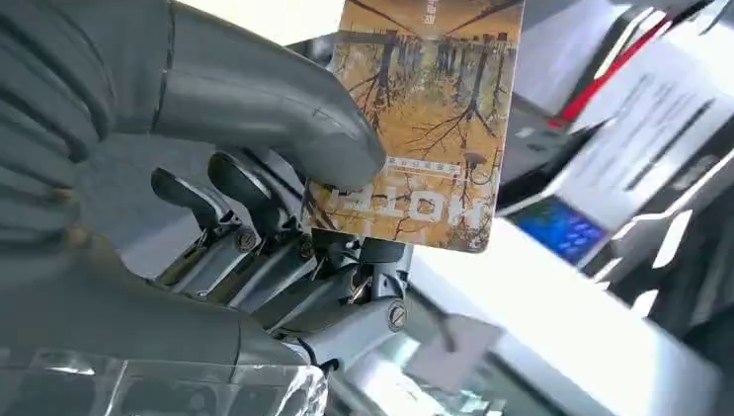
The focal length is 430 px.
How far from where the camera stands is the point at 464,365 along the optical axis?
1.26 metres

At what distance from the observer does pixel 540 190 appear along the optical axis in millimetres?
1232

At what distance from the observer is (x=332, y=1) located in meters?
0.52

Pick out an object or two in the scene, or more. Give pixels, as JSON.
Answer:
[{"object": "card", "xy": [422, 108]}]

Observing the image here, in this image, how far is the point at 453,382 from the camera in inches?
48.40
